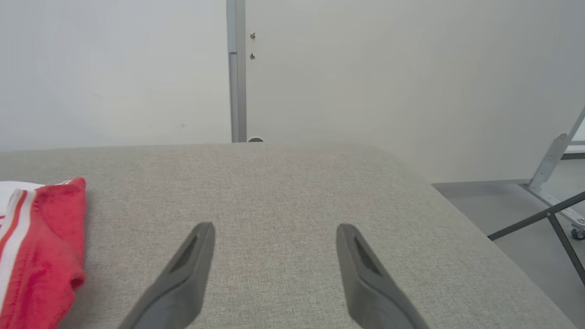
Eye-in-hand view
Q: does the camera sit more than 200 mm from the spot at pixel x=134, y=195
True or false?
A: True
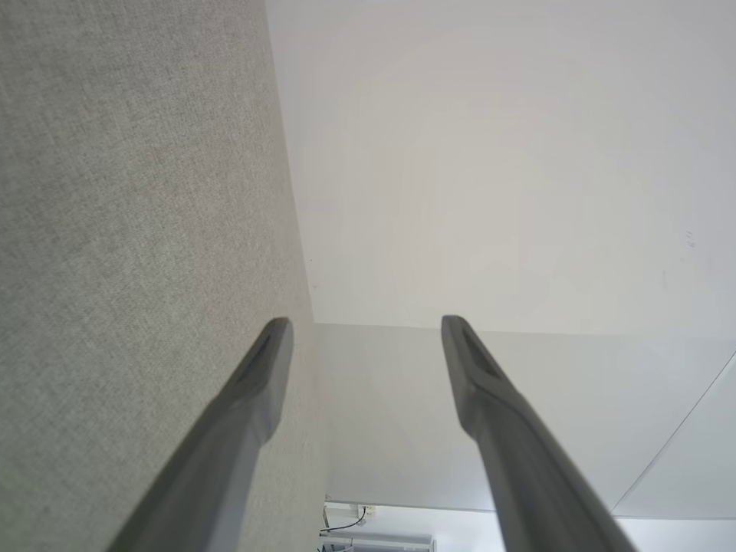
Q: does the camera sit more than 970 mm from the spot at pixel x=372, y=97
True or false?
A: False
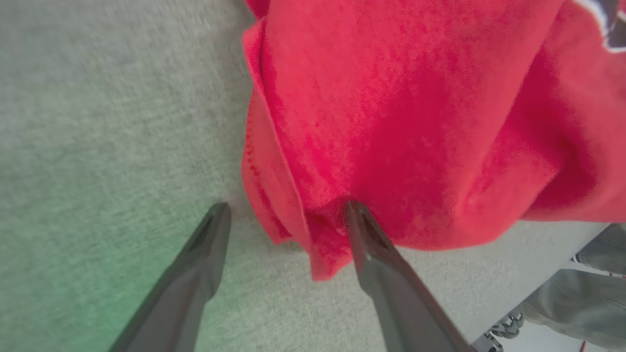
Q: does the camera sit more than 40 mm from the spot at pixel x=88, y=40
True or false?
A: True
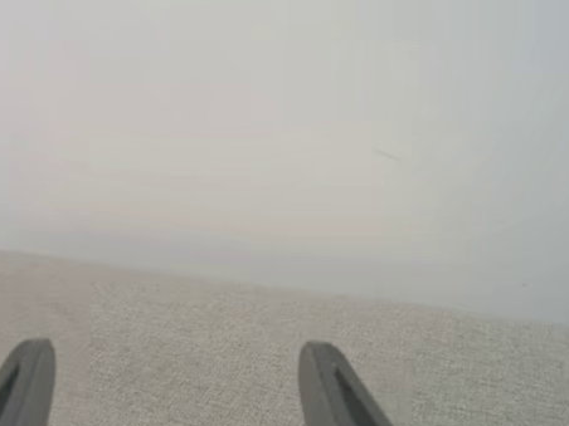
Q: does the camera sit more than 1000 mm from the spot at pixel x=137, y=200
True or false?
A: False
